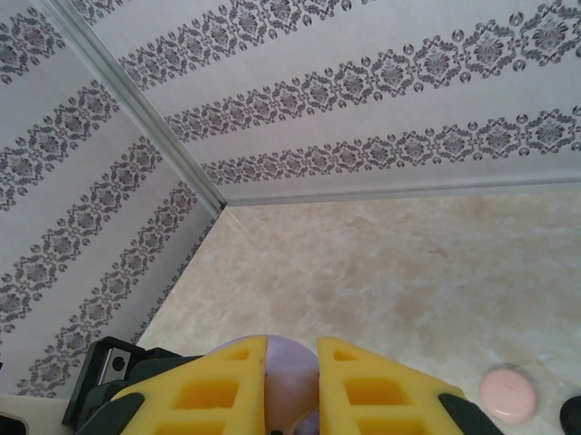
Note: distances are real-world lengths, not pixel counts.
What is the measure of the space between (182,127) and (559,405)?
2.466ft

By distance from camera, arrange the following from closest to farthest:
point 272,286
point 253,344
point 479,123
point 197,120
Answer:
1. point 253,344
2. point 479,123
3. point 272,286
4. point 197,120

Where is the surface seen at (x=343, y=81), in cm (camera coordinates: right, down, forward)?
(8.0, -21.1, 53.6)

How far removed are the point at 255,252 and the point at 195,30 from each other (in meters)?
0.399

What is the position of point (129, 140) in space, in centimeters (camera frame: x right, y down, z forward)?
(-33.7, -17.0, 74.2)

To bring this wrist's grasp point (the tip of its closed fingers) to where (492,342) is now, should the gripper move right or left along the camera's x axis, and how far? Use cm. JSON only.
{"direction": "right", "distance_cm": 22.6}

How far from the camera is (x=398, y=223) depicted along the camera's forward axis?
22.85 inches

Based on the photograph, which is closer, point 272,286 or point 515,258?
point 515,258

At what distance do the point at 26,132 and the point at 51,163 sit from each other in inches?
2.35

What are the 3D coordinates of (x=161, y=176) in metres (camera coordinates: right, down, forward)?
(-0.293, -0.102, 0.804)

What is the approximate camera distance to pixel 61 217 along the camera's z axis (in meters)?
0.637

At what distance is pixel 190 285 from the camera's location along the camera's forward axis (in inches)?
28.47

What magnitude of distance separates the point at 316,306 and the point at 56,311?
0.464 m

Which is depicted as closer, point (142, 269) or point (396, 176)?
point (396, 176)

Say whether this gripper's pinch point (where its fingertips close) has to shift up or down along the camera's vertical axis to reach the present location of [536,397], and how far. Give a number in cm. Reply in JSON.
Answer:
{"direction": "down", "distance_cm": 13.2}

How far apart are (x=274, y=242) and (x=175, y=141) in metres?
0.336

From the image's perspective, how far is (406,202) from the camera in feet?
1.978

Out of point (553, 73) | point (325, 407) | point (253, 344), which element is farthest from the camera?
point (553, 73)

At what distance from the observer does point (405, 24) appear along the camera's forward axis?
44.3cm

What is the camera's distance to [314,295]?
558mm

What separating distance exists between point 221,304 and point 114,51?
520mm

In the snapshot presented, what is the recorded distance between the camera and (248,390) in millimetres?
65

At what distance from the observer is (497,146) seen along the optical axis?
51.4 cm

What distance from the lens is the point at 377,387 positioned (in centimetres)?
7.1

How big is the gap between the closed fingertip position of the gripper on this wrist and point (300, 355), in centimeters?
0.6

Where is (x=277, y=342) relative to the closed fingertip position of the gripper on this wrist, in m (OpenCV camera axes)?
(-0.004, 0.000, 0.010)

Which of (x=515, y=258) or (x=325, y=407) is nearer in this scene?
(x=325, y=407)
